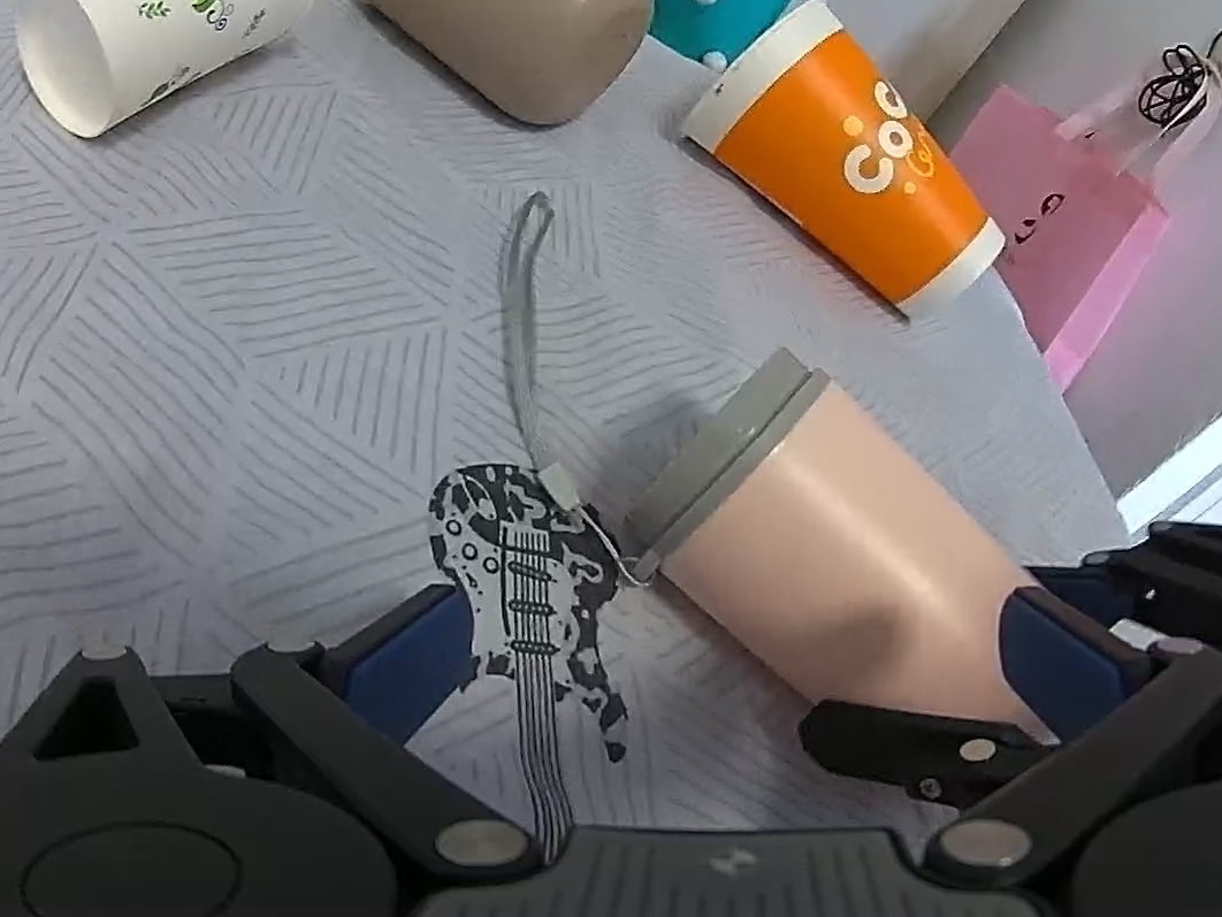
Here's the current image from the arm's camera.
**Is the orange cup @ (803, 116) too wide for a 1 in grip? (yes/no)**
yes

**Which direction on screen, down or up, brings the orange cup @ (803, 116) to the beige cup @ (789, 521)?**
down

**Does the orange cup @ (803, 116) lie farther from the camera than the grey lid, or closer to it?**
farther

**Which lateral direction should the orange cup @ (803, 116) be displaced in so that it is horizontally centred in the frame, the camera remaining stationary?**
left

